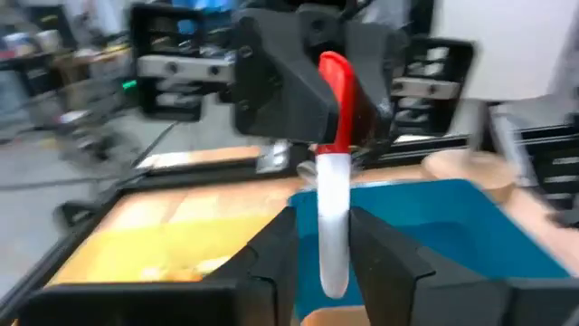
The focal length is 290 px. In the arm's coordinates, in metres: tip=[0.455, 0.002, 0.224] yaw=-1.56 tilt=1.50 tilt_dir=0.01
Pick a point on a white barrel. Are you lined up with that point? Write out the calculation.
White barrel: at (334, 217)
Spot straight below the gripper: (319, 216)
Offset right in the image ~ 0.005 m
Offset up in the image ~ -0.007 m
Image right, in the arm's axes = (cos(yaw), sin(yaw)) = (cos(-1.56), sin(-1.56)) = (0.011, -1.000)
Image up, in the arm's axes = (-sin(yaw), cos(yaw)) = (1.000, 0.011)
Move = offset right * image right + offset up * image up = 0.005 * (0.011, -1.000) + (-0.007) * (1.000, 0.011) = (-0.007, -0.005) m
New position = tip + move = (0.455, 0.002) + (-0.007, -0.005) = (0.448, -0.003) m
Length of the move = sqrt((-0.007)**2 + (-0.005)**2) = 0.009 m
Lined up (within 0.02 m)? 0.009 < 0.02, so yes
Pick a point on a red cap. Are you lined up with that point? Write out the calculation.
Red cap: at (336, 91)
Spot straight below the gripper: (319, 216)
Offset right in the image ~ 0.010 m
Offset up in the image ~ 0.008 m
Image right, in the arm's axes = (cos(yaw), sin(yaw)) = (cos(-1.56), sin(-1.56)) = (0.011, -1.000)
Image up, in the arm's axes = (-sin(yaw), cos(yaw)) = (1.000, 0.011)
Move = offset right * image right + offset up * image up = 0.010 * (0.011, -1.000) + 0.008 * (1.000, 0.011) = (0.008, -0.010) m
New position = tip + move = (0.455, 0.002) + (0.008, -0.010) = (0.463, -0.008) m
Length of the move = sqrt(0.008**2 + (-0.010)**2) = 0.013 m
Lined up (within 0.02 m)? 0.013 < 0.02, so yes
